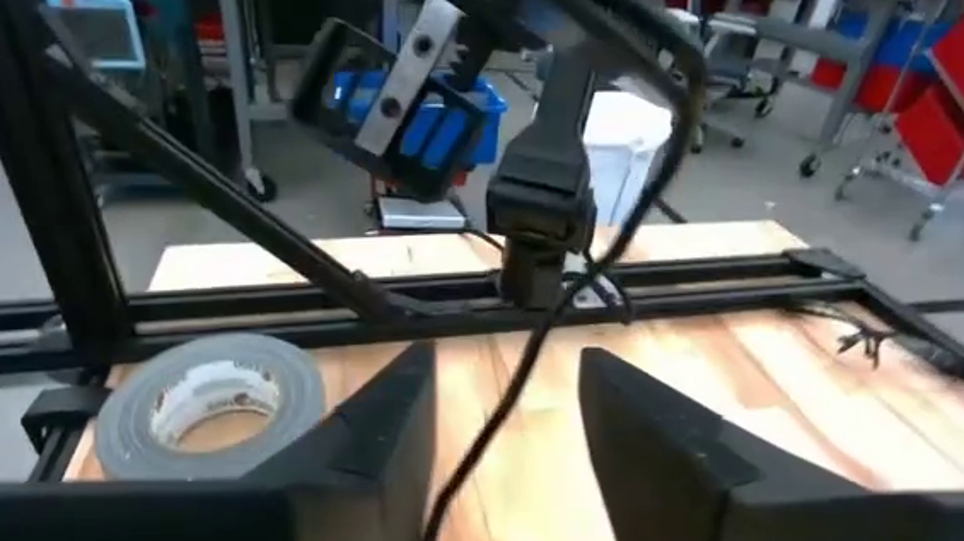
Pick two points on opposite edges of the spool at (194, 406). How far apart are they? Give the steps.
Physical span ≈ 13.4 cm
Endpoints: (103, 406), (323, 406)
Apparent span = 323 - 103 = 220 px
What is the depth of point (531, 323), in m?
0.507
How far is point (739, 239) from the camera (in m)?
0.677
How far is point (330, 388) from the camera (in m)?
0.434
